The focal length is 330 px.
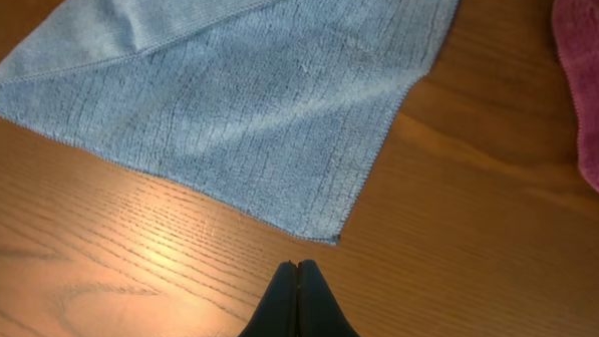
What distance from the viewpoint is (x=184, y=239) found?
253 millimetres

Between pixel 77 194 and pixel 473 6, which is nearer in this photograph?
pixel 473 6

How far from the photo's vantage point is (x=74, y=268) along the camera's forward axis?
0.260 metres

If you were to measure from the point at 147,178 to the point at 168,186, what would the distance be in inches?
0.67

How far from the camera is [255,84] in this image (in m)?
0.234

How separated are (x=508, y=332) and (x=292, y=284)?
10.23 inches

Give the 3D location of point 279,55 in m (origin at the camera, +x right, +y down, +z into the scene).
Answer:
(-0.014, -0.081, 0.232)

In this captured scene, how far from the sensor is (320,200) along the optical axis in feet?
0.797

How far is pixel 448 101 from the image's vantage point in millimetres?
233

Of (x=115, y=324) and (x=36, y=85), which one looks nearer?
(x=36, y=85)

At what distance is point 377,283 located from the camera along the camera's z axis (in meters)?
0.253

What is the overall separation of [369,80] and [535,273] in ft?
0.628

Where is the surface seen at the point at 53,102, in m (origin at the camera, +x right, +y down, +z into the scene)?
(-0.187, -0.050, 0.241)

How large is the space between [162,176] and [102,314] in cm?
13.1

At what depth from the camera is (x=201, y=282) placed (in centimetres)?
25.7

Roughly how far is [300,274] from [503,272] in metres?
0.230

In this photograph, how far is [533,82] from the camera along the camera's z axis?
0.752 ft

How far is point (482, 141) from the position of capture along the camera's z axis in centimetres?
23.6

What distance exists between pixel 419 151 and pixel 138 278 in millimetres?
240

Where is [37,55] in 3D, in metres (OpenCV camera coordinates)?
(-0.196, -0.085, 0.237)
